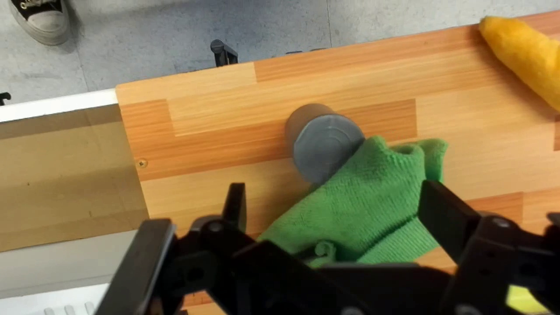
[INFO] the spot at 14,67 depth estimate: 75.0 cm
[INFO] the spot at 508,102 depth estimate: 24.6 cm
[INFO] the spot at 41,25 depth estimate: 67.2 cm
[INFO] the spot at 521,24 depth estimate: 20.3 cm
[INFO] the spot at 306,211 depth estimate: 21.0 cm
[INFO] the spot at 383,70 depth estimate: 24.0 cm
